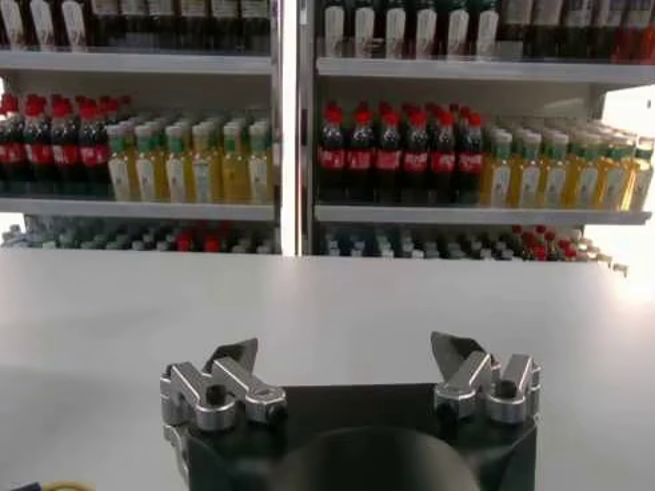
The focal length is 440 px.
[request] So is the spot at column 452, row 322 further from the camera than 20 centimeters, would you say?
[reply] yes
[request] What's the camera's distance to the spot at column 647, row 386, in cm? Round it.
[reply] 37 centimeters
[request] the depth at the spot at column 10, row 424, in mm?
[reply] 325 millimeters
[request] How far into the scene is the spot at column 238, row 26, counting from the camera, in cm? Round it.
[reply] 107 centimeters
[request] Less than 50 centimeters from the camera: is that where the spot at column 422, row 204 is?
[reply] no
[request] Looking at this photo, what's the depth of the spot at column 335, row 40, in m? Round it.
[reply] 1.06 meters
